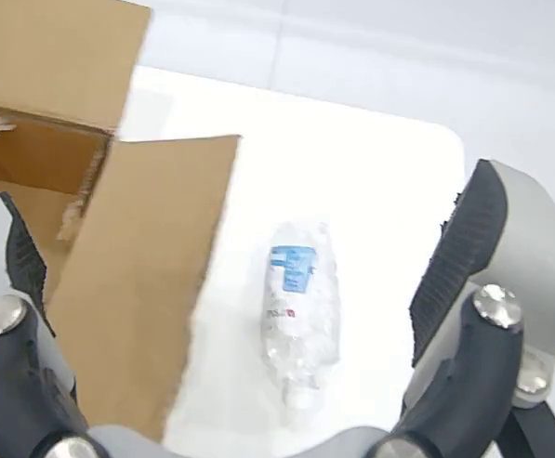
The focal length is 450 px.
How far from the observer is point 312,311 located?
1.479ft

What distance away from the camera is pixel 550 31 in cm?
152.5

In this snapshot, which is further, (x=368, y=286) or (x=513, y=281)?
(x=368, y=286)

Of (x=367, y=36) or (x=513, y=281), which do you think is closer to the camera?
(x=513, y=281)

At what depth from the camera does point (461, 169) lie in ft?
1.841

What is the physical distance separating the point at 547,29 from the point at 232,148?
1.706 meters

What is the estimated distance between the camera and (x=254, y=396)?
46.6cm

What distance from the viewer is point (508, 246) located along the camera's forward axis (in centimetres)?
8.3

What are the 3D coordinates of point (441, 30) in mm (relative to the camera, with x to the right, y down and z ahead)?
(560, -657, 1466)

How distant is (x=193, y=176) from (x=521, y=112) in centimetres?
135.9

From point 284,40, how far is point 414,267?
1.065 metres

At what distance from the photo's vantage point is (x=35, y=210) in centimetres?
49.0

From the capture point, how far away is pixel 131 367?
0.286 m

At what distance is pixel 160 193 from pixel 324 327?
22.3 cm

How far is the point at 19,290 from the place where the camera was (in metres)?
0.089

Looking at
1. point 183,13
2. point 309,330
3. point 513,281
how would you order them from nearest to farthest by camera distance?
point 513,281 → point 309,330 → point 183,13

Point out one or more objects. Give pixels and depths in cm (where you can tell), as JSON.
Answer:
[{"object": "table", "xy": [382, 158], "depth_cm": 55.6}, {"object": "clear bottle", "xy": [300, 306]}]

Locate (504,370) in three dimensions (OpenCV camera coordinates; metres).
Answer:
(0.035, 0.022, 0.076)
